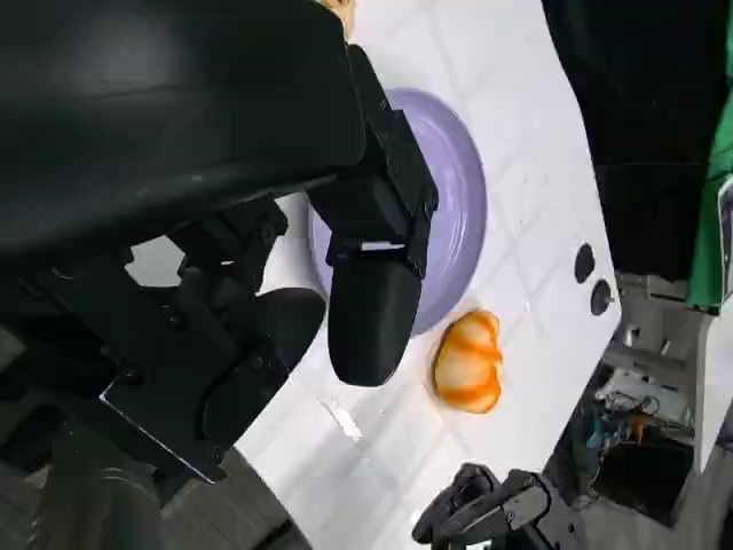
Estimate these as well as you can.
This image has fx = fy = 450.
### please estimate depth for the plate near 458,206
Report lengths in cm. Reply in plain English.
In this image, the depth of the plate near 458,206 is roughly 41.5 centimetres.

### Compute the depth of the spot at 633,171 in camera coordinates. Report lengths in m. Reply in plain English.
Relative to the camera, the spot at 633,171 sits at a depth of 0.853 metres.

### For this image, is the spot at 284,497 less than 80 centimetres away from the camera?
yes

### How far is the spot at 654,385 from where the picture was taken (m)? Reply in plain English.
Seen from the camera, the spot at 654,385 lies at a depth of 2.336 metres.

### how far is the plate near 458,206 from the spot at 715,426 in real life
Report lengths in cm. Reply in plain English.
Between the spot at 715,426 and the plate near 458,206, the distance is 122.6 centimetres.

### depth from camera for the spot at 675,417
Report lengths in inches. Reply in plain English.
The distance from the camera to the spot at 675,417 is 89.8 inches.

